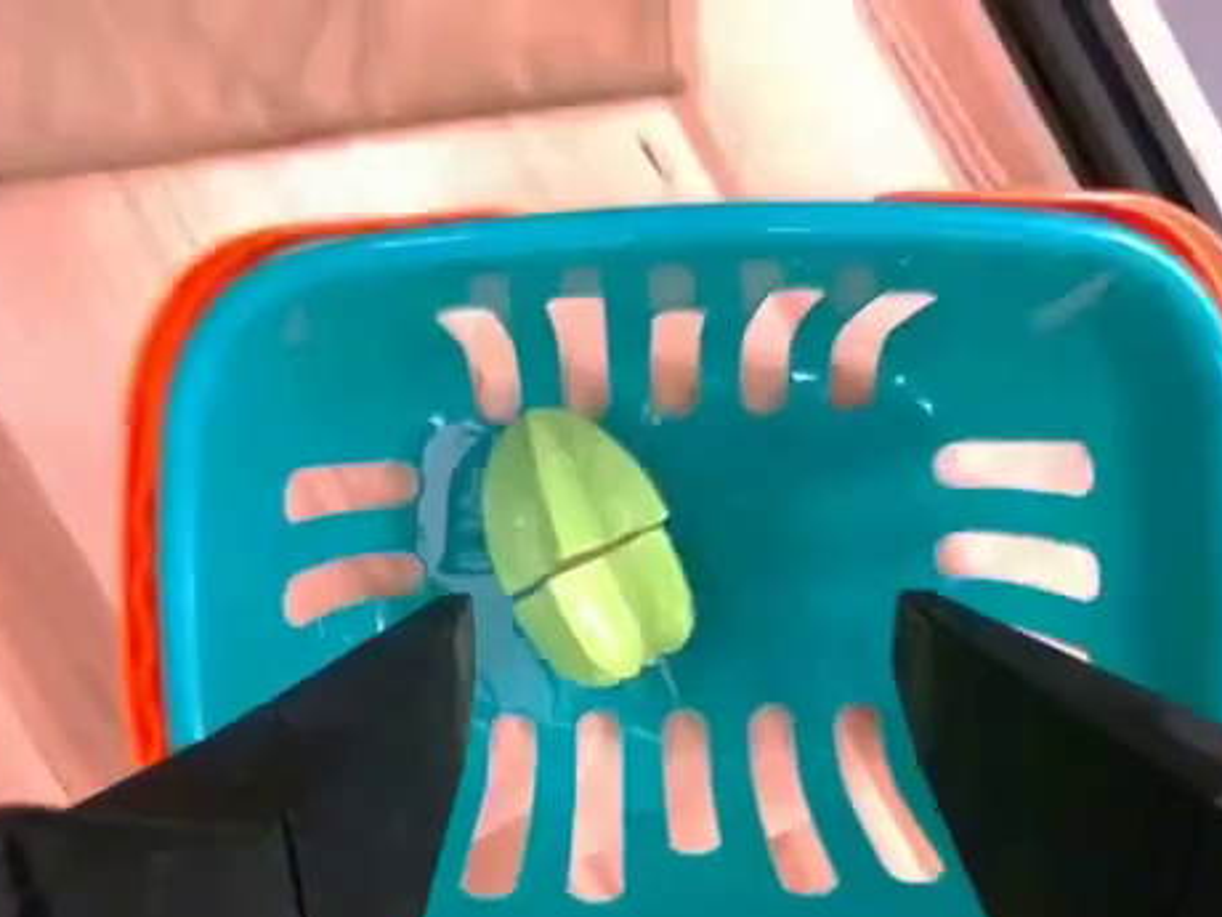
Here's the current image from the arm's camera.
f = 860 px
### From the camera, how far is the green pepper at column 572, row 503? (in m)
It's roughly 0.217 m from the lens.

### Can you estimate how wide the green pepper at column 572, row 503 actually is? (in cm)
Somewhere near 4.8 cm.

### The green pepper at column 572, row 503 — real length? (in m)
About 0.072 m, I think.

